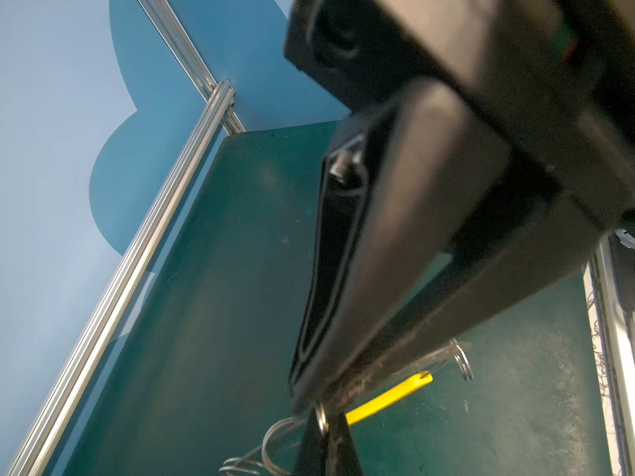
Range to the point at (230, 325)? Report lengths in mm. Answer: 449
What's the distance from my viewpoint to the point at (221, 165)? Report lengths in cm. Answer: 68.5
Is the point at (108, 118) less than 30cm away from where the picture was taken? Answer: nope
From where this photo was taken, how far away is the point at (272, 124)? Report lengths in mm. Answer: 722
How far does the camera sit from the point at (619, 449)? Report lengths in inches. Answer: 9.5
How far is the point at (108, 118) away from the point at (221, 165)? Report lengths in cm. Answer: 23.0
